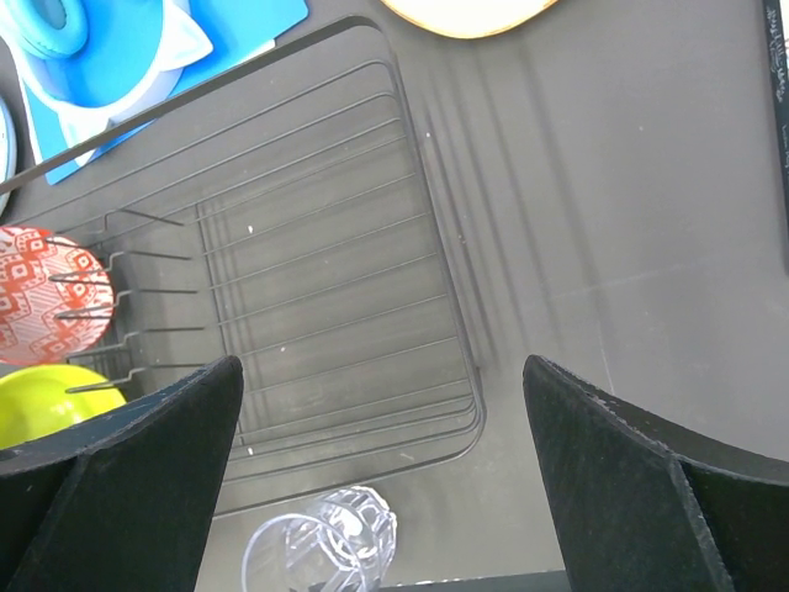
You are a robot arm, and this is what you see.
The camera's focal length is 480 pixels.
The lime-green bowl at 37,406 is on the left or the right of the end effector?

left

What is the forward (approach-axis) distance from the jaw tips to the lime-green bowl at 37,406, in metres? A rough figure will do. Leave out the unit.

0.09

